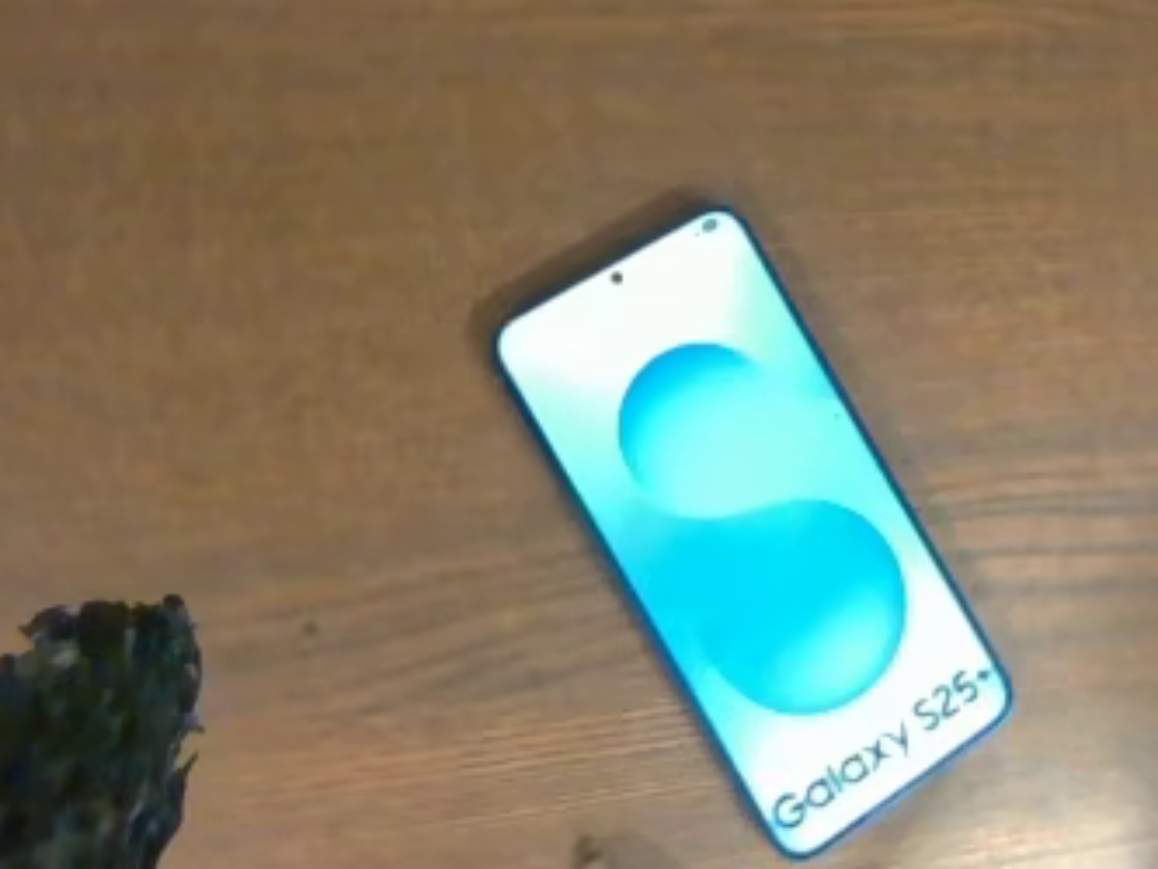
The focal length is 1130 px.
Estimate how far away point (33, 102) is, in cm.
27.9
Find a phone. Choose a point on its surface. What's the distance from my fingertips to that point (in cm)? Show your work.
Where the fingertips would meet: pixel (725, 687), depth ≈ 9.5 cm
Phone: pixel (822, 644), depth ≈ 29.1 cm
Ahead = object depth − fingertip depth = 29.1 − 9.5 = 19.6 cm
Right of the fingertips ≈ 2.3 cm
Down from the fingertips ≈ 5.9 cm
Straight-line distance = √(ahead² + right² + down²) = √(19.6² + 2.3² + 5.9²) = 20.6 cm
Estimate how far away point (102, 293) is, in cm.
27.7
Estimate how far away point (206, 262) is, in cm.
28.3
